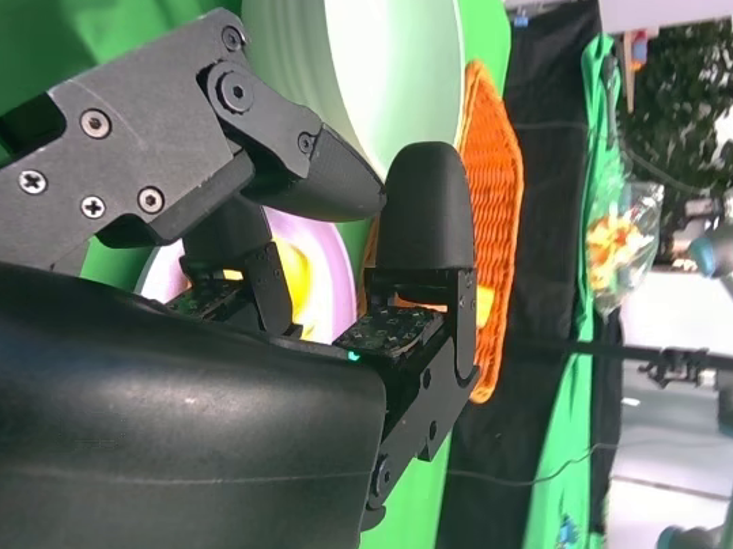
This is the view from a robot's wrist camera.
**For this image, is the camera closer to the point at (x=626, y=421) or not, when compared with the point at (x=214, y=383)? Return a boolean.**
false

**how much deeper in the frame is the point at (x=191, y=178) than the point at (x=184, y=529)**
about 2.8 cm

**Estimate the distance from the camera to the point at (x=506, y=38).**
about 74.7 cm

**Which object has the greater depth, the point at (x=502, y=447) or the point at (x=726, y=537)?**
the point at (x=726, y=537)

